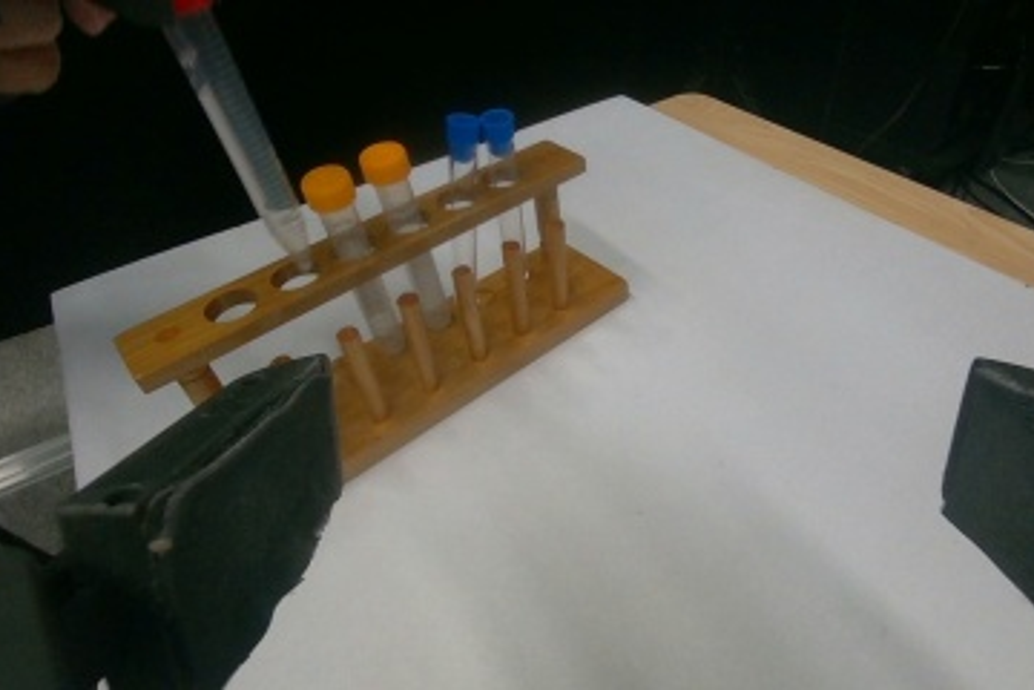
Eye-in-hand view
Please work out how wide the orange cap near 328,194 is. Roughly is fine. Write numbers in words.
Two centimetres
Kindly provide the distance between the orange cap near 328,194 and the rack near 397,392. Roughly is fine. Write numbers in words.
Eleven centimetres
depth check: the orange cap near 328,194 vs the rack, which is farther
The rack
